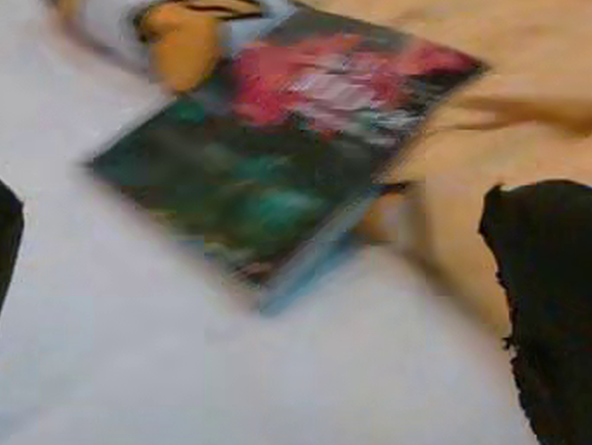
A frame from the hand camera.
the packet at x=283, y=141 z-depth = 36.4 cm
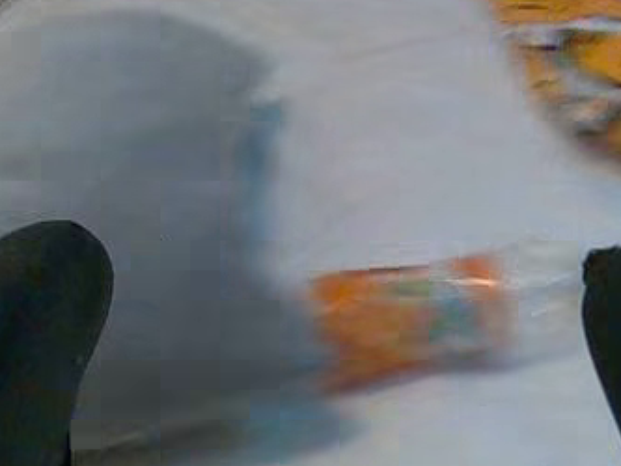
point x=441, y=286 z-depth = 38.2 cm
